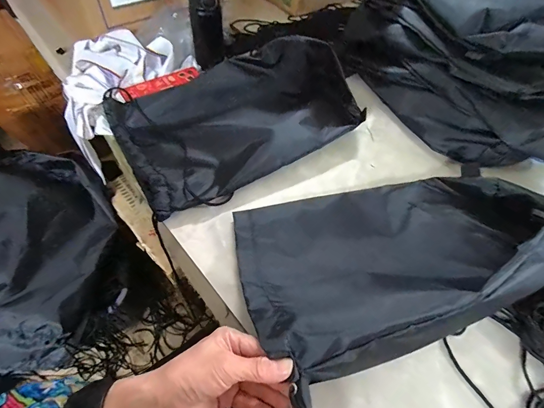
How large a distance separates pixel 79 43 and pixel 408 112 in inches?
24.81

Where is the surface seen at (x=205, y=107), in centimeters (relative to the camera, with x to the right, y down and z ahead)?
(-12.2, -17.8, 55.1)

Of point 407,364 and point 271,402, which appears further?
point 407,364

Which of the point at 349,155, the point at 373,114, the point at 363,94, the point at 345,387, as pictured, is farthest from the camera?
the point at 363,94

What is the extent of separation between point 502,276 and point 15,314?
0.814 metres

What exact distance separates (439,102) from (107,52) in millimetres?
622

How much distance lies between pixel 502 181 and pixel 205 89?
0.509 meters

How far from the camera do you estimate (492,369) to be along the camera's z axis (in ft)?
1.124

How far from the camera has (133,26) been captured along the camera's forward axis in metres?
0.594

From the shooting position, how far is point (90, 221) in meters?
0.731

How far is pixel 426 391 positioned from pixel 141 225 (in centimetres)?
63.3

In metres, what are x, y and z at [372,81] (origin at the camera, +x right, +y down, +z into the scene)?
(0.216, -0.264, 0.645)

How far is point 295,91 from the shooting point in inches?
21.60

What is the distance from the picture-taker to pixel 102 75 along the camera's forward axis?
54.7 cm

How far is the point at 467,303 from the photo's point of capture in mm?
275

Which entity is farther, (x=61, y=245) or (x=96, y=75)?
(x=61, y=245)

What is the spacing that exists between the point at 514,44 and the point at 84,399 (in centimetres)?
69.1

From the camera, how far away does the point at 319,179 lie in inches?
19.02

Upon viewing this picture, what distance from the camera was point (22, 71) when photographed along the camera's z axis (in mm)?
965

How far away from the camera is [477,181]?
45.3 centimetres

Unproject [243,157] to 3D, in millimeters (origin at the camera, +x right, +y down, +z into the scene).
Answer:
(-45, -74, 476)

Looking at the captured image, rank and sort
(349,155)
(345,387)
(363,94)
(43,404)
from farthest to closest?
(363,94)
(349,155)
(345,387)
(43,404)

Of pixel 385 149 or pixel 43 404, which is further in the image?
pixel 385 149
